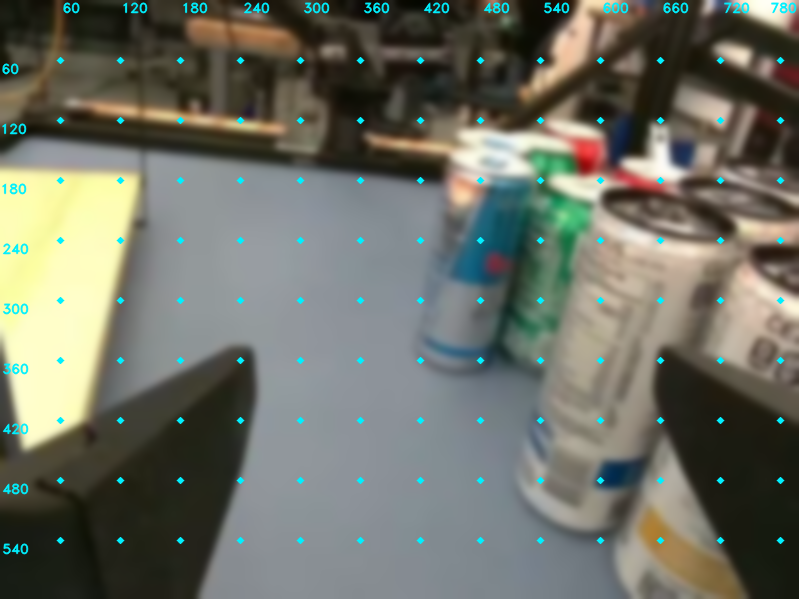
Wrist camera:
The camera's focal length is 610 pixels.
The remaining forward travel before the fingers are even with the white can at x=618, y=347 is 120 mm.
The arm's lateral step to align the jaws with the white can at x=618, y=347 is 76 mm right.
